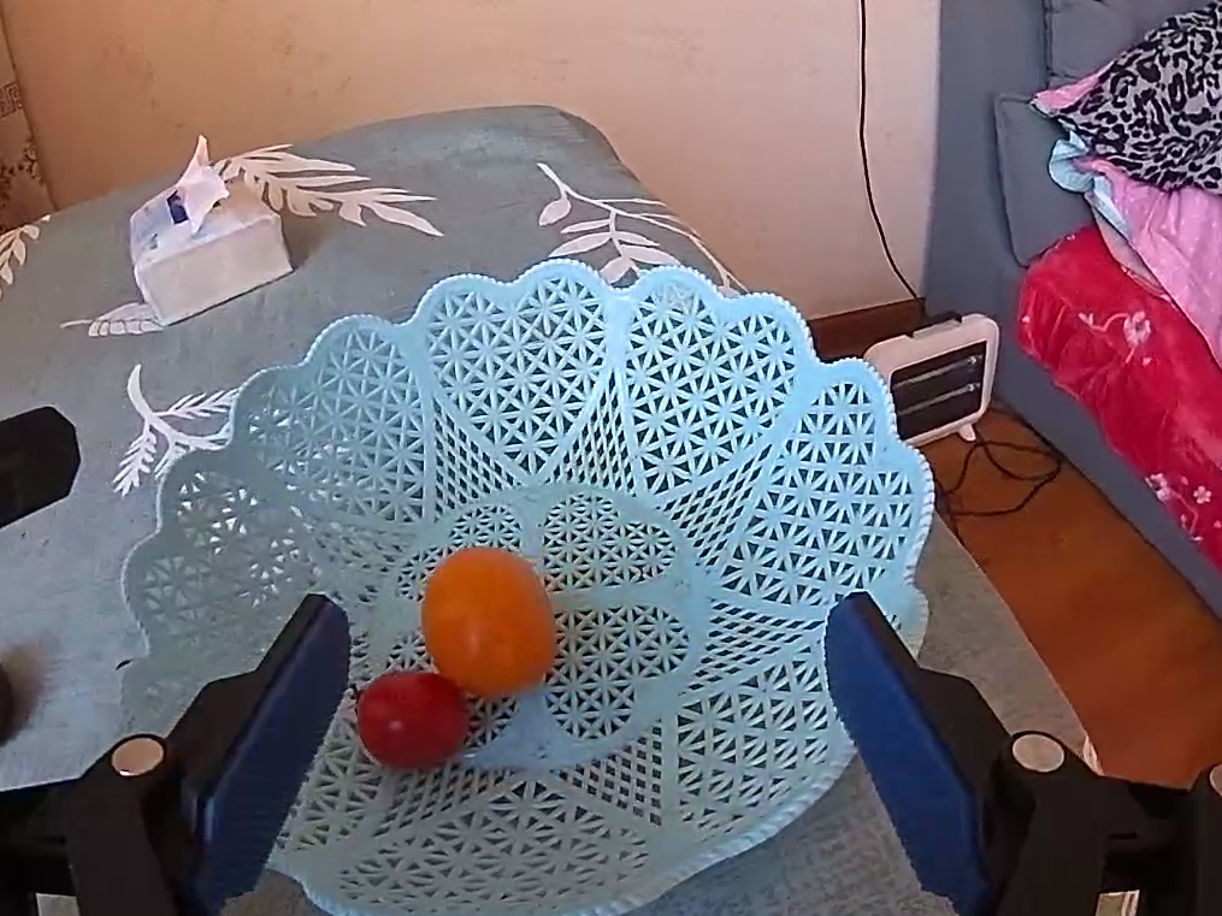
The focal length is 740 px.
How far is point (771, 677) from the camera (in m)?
0.172
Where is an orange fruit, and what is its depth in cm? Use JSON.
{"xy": [484, 609], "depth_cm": 17.8}
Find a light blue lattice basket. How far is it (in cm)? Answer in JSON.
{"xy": [692, 478], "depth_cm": 23.8}
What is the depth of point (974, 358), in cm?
123.8
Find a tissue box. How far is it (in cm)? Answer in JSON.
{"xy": [237, 250], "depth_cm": 40.0}
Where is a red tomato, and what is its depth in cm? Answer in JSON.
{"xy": [411, 717], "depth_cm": 16.6}
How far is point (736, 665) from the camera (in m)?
0.185
